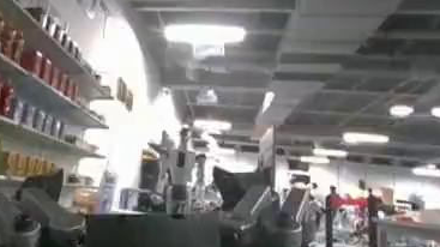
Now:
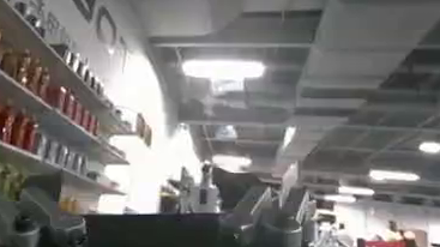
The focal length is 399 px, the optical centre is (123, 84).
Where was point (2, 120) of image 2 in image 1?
out of view
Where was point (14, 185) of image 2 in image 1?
out of view
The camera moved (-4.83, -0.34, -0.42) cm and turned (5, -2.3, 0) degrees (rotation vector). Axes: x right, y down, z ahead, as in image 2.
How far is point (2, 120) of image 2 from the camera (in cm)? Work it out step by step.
In image 1: out of view, so can't triangulate
Estimated depth ≈ 207.9 cm
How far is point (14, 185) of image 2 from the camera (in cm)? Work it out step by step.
In image 1: out of view, so can't triangulate
Estimated depth ≈ 220.8 cm
